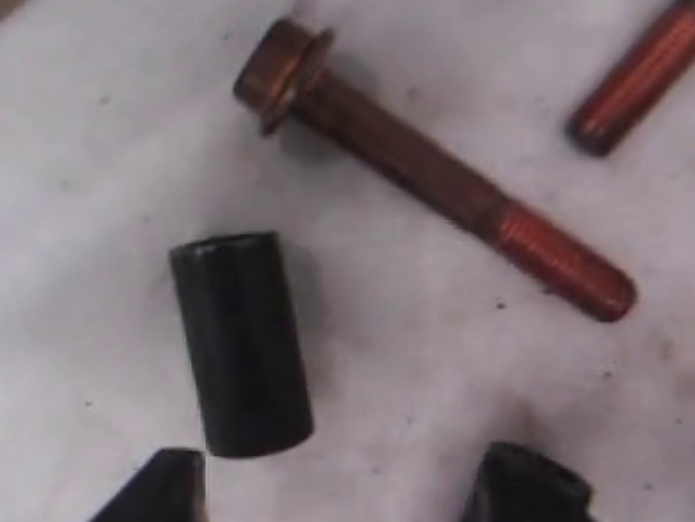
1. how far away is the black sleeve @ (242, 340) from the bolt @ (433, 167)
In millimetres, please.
Estimated: 42 millimetres.
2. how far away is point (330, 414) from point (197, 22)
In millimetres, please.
Estimated: 71 millimetres.
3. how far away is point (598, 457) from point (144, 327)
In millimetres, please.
Estimated: 84 millimetres.
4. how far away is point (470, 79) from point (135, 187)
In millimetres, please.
Estimated: 60 millimetres.
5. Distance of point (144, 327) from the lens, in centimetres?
About 15.0 centimetres.
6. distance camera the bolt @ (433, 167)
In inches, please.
Depth: 5.6 inches.
